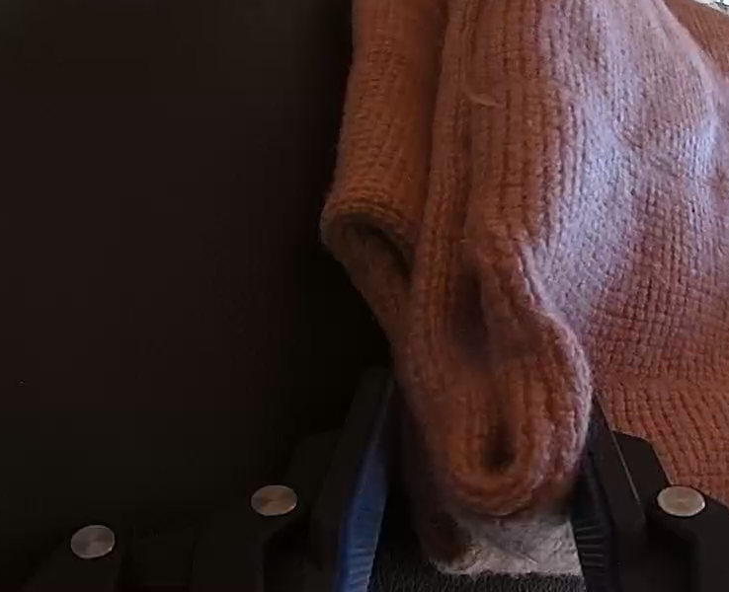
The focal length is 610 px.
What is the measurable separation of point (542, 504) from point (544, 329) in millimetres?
29

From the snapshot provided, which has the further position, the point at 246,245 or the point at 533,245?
the point at 246,245

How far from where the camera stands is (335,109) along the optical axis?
16.4cm

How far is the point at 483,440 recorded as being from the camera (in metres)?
0.10

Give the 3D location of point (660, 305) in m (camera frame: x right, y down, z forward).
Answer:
(0.066, 0.003, 0.126)

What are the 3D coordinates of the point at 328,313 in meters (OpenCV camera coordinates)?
(-0.008, 0.004, 0.135)

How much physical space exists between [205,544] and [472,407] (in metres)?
0.05

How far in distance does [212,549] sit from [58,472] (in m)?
0.03

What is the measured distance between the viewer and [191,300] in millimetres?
116

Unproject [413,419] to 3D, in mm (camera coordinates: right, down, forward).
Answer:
(9, 23, 111)

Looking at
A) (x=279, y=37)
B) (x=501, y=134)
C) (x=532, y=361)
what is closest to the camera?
(x=532, y=361)

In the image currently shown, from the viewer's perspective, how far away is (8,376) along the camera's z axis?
3.47 inches

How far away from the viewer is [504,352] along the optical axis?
0.10m

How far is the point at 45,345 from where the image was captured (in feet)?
0.31

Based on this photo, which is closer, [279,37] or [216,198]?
[216,198]

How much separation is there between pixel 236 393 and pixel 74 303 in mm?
34

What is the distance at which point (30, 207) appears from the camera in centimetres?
10.0

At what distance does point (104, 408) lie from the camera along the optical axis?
0.10m

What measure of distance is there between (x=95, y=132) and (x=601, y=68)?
116 mm

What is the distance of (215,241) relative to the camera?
0.12m

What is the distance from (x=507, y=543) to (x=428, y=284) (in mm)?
50

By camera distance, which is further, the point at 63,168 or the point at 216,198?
the point at 216,198

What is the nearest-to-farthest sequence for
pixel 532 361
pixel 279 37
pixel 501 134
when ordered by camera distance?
pixel 532 361 → pixel 501 134 → pixel 279 37
